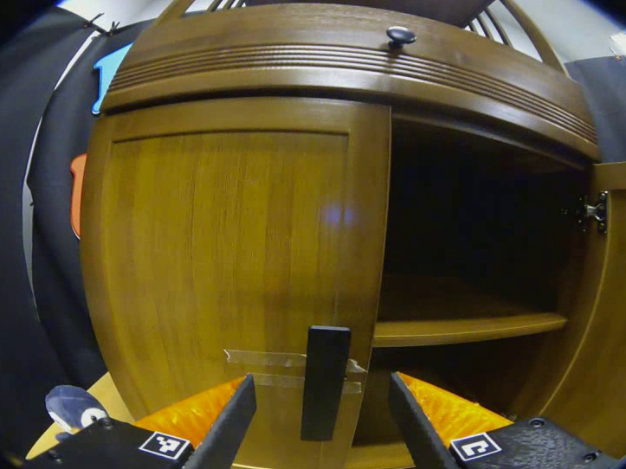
Let me know the depth of the shoe cabinet @ column 343, row 74. Use metres. A rough figure will do. Just the number.
0.18
Camera-to-point at column 106, row 295 range? Use metres. A rough figure will do. Just the number.
0.20
depth from camera for the point at column 230, row 233
Use metres. A rough figure will do. Just the number.
0.20
If I'm looking through this camera, how far away is the point at column 482, row 112? Use metres. A rough figure will do. Just the number.
0.19
